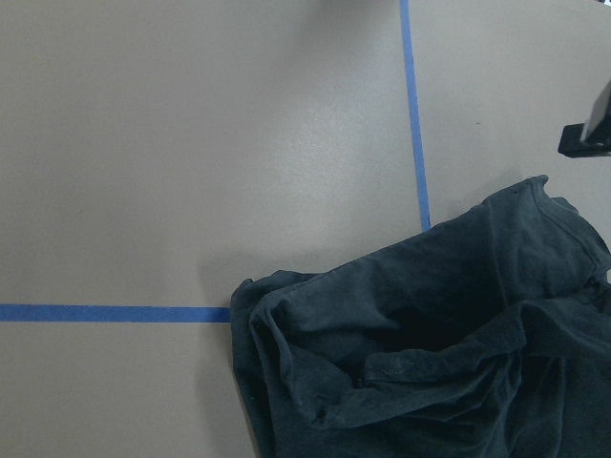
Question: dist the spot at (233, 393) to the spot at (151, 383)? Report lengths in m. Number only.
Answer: 0.052

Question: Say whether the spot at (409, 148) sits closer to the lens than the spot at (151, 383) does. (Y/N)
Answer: N

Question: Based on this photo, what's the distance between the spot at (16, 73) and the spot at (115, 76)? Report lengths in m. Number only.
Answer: 0.061

